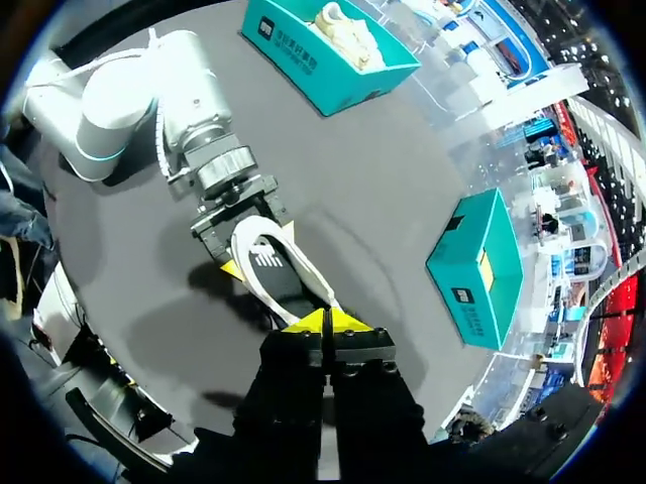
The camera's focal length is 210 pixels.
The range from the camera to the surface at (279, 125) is 0.362 meters.
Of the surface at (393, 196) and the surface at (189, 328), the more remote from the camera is the surface at (393, 196).
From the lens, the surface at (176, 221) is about 0.271 meters away.
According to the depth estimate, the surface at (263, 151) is 0.344 meters from the camera.
